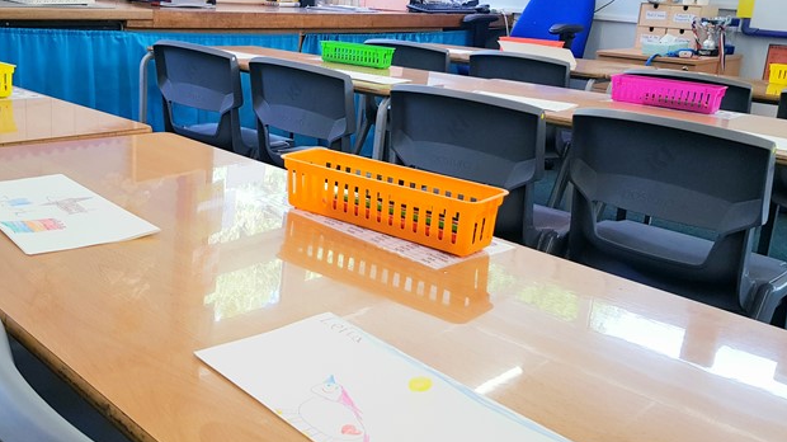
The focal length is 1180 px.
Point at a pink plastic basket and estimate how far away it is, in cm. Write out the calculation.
Position in the image: (668, 93)
Edge pixels: (613, 87), (721, 99)
Size in pixels = √((721 - 613)² + (99 - 87)²) = 109 px
Physical size ≈ 25.3 cm
Distance from the camera = focal length · physical size / size in pixels = 1180 · 25.3 / 109 = 273.9 cm
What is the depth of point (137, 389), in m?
1.48
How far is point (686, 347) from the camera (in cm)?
156.8
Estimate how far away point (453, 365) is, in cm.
152.9
